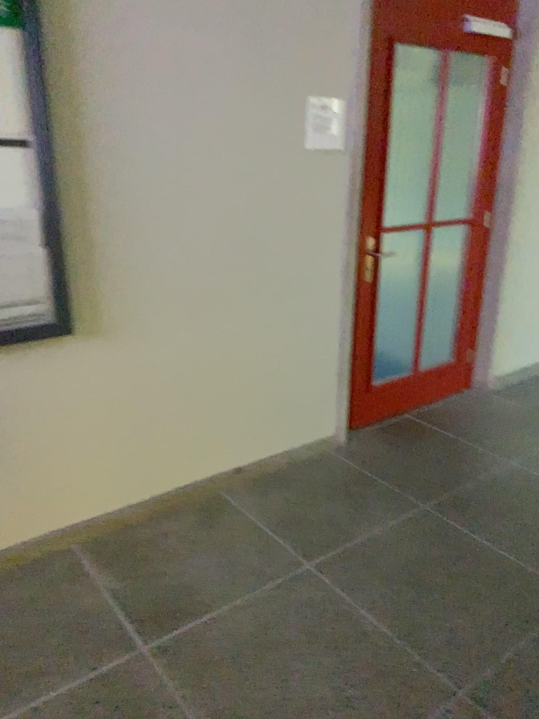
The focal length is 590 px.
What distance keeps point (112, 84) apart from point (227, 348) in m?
1.14

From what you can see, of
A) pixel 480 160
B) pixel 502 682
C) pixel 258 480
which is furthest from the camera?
pixel 480 160

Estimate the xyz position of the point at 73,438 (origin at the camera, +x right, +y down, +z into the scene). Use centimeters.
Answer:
(-75, 33, 229)

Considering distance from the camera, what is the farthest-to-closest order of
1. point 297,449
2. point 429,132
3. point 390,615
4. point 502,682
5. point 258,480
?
point 429,132, point 297,449, point 258,480, point 390,615, point 502,682

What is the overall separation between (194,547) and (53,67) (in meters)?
1.78

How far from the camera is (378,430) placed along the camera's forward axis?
335 centimetres

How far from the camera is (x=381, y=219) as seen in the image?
4004 mm

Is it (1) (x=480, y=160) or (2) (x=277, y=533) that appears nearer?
(2) (x=277, y=533)

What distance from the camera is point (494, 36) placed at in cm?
314

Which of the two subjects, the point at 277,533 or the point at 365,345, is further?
the point at 365,345

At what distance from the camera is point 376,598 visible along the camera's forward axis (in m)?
2.09

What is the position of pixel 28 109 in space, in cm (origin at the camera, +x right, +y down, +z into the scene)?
(-75, -75, 185)

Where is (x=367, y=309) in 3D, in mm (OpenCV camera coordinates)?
(536, -230, 3205)

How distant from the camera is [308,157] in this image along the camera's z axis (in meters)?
2.62

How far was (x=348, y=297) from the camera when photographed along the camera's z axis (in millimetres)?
3107

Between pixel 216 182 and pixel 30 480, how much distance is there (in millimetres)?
1350

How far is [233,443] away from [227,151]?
4.30 feet

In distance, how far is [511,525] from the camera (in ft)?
8.25

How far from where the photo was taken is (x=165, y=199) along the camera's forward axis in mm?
2258

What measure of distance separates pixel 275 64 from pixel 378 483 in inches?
74.6

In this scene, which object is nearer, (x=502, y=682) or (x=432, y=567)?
(x=502, y=682)

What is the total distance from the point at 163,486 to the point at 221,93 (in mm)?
1640

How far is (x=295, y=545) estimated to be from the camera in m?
2.37
